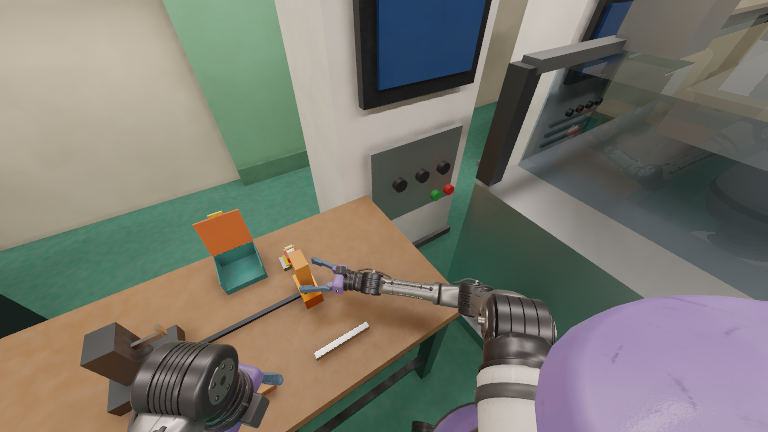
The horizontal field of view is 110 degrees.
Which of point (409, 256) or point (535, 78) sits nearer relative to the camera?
point (535, 78)

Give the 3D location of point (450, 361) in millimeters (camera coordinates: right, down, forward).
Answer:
(360, 789, 1468)

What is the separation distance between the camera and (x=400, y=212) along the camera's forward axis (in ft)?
5.145

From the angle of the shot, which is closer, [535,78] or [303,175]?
[535,78]

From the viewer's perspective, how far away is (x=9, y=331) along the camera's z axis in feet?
4.067

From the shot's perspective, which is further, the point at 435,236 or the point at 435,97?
the point at 435,236

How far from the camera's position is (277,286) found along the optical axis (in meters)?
0.978

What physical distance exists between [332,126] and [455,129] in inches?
25.59

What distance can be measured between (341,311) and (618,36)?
1356mm

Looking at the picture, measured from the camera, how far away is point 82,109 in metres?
1.795

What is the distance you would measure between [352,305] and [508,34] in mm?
4006

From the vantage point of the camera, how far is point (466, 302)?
0.751 metres

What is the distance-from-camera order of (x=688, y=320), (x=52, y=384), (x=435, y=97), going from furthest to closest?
(x=435, y=97) > (x=52, y=384) > (x=688, y=320)

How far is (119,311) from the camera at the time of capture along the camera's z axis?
2.974 ft

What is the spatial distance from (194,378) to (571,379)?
0.991ft

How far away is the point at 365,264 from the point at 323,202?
33.49 inches

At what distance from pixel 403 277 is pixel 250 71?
2.033 metres

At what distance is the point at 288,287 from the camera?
0.976 metres

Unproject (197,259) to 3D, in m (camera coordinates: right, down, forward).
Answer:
(-1.342, 0.313, 1.948)

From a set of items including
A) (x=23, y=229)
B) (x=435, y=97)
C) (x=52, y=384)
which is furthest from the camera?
(x=23, y=229)

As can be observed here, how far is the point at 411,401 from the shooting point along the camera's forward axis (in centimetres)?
133.5

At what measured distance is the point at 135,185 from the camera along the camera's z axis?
2211 millimetres

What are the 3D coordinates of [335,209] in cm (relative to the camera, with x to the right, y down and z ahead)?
(-22.9, -3.1, 127.7)
